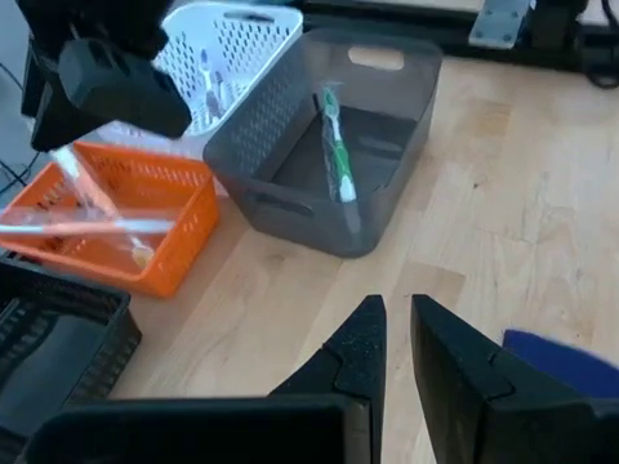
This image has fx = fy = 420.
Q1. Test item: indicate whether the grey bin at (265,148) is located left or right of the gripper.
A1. Pretty sure it's left.

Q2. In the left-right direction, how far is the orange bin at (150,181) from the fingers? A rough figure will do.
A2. Approximately 0.19 m to the left.

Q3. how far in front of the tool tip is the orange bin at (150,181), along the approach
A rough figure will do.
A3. Around 0.27 m forward.

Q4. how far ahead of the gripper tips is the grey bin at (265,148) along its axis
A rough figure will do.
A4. 0.29 m from the fingertips.

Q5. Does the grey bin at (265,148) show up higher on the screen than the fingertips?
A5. Yes.

